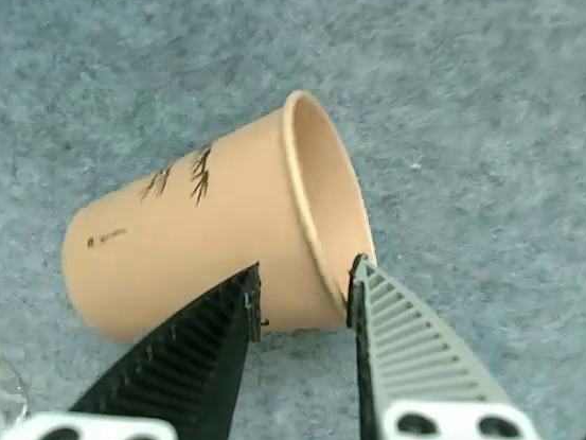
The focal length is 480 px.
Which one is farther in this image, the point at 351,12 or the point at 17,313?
the point at 17,313

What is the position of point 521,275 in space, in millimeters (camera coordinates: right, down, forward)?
(87, 21, 185)

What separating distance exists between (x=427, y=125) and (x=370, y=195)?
3.3cm

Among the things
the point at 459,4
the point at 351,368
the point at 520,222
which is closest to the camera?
the point at 459,4

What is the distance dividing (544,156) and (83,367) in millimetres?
216

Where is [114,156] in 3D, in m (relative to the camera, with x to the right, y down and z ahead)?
(-0.072, -0.026, 0.191)

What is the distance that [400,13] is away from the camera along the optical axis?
0.525ft

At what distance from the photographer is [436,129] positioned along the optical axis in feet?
0.563

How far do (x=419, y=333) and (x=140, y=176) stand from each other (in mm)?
134

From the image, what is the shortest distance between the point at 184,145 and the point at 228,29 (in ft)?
0.153

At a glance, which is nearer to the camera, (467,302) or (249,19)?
(249,19)

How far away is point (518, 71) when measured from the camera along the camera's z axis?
0.531 feet

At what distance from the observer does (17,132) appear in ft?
0.634

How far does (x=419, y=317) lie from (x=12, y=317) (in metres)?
0.199

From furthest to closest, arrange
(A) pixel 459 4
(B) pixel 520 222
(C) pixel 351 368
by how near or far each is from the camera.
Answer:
(C) pixel 351 368, (B) pixel 520 222, (A) pixel 459 4

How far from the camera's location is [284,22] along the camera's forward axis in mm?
166

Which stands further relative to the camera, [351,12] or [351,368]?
[351,368]

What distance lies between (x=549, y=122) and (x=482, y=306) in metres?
0.074

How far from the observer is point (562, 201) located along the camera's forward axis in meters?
0.174

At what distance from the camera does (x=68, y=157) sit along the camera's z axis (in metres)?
0.194

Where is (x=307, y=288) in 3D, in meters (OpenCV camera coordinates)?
(0.004, 0.019, 0.133)

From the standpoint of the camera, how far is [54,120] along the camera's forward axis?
19.0 centimetres

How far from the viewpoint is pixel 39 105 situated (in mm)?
188
